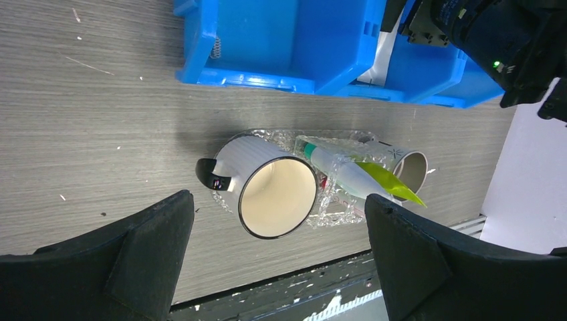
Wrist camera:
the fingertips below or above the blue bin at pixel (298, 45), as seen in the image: below
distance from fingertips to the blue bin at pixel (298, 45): 24.6 cm
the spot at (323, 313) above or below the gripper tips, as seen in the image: below
